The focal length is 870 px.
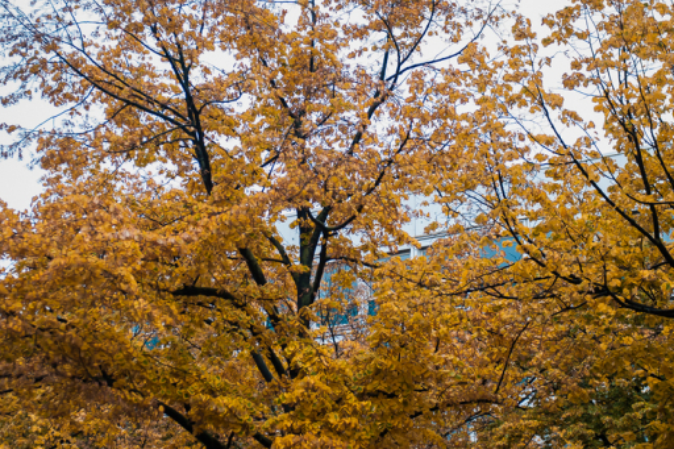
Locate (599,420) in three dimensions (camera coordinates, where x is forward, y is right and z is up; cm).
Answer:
(1601, 489, -365)

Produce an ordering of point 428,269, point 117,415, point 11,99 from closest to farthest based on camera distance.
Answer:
point 117,415, point 428,269, point 11,99

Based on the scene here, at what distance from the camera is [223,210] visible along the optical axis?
419 inches

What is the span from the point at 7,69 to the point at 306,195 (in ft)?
17.0

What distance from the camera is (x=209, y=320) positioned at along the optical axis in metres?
11.8

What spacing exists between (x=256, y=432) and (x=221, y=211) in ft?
10.1

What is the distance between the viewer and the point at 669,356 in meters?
9.78

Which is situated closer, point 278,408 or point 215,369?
point 215,369

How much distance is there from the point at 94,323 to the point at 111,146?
4850mm

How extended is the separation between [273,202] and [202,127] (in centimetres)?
253

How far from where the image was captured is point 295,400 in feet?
33.8

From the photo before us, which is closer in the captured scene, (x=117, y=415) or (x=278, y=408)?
(x=117, y=415)

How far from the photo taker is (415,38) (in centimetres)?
1442

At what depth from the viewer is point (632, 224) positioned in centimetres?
967

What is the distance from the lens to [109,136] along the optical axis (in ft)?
43.5

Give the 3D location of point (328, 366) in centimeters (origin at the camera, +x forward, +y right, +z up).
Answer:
(1051, -10, -172)

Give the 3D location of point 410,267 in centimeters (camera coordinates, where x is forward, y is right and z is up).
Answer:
(1145, 97, -57)

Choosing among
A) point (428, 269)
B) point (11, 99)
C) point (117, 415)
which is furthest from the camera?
point (11, 99)

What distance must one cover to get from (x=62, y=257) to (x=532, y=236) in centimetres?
502

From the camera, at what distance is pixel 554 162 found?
9919 millimetres

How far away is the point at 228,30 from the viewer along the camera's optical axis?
13283 mm

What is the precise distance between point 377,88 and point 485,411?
5.21m
